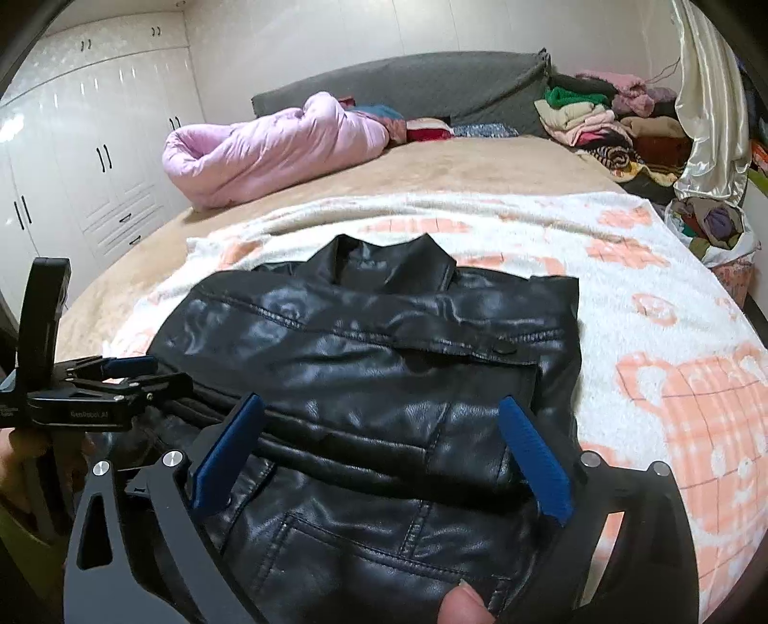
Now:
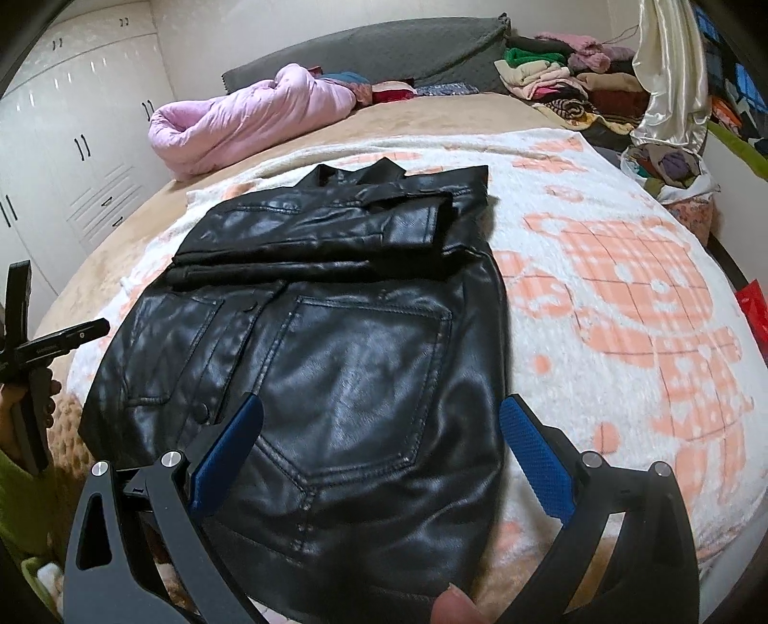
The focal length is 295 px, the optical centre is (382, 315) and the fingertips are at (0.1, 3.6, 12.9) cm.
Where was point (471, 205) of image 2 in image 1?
[560, 363]
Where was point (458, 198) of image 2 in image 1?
[541, 349]
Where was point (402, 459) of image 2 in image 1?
out of view
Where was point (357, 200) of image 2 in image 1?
[387, 335]
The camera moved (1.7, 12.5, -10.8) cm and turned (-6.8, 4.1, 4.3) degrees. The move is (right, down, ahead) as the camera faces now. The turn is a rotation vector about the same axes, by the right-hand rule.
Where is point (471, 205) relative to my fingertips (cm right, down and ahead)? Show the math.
Same point in image 1: (560, 363)
Lens distortion: too large to triangulate
Depth ≈ 29.7 cm
Right of the camera ≈ 9.7 cm
Down from the camera ≈ -12.0 cm
Offset = (right, down, depth) − fingertips = (9.7, -12.0, 29.7) − (0.1, 3.6, 12.9) = (9.6, -15.6, 16.8) cm
Between the fingers? no
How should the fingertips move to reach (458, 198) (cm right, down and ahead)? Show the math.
Same point in image 1: (541, 349)
Lens distortion: too large to triangulate
Depth ≈ 30.4 cm
Right of the camera ≈ 8.5 cm
Down from the camera ≈ -13.0 cm
Offset = (right, down, depth) − fingertips = (8.5, -13.0, 30.4) − (0.1, 3.6, 12.9) = (8.4, -16.6, 17.5) cm
Between the fingers? no
